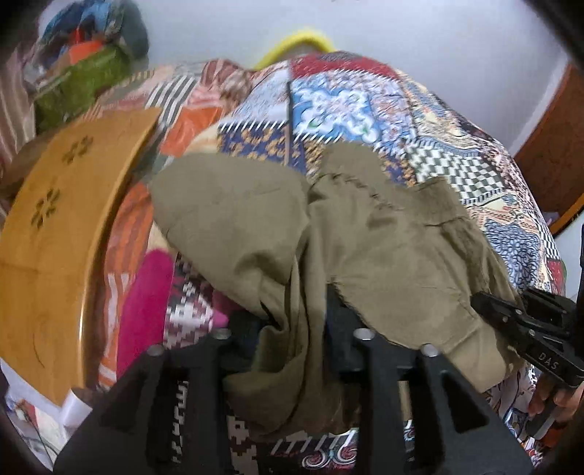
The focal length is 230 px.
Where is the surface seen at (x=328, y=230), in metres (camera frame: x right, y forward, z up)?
(0.020, 0.125, 0.003)

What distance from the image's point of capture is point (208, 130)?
0.985 ft

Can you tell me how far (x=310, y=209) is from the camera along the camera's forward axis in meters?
0.129

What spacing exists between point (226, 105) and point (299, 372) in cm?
57.5

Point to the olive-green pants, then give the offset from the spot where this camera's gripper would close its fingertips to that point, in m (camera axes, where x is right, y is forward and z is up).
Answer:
[364, 249], offset (0.045, 0.003, 0.027)

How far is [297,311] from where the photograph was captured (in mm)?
97

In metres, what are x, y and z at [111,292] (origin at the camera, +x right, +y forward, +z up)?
(-0.222, 0.203, -0.069)

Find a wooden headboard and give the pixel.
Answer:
[55,227]

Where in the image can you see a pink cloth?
(146, 303)

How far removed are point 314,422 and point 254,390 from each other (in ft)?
0.118

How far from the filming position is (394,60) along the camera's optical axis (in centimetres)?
88.5

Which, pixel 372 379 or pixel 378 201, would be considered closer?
pixel 372 379

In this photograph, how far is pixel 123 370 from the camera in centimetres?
10.1

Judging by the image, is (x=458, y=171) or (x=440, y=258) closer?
(x=440, y=258)

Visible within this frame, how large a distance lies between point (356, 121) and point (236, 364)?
31.4 cm

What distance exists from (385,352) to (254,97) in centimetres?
40.9

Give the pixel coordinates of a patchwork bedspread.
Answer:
(346, 106)

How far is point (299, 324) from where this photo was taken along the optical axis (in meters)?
0.094

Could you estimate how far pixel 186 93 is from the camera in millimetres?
441

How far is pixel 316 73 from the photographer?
33.8 cm

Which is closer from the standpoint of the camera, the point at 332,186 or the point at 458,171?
the point at 332,186
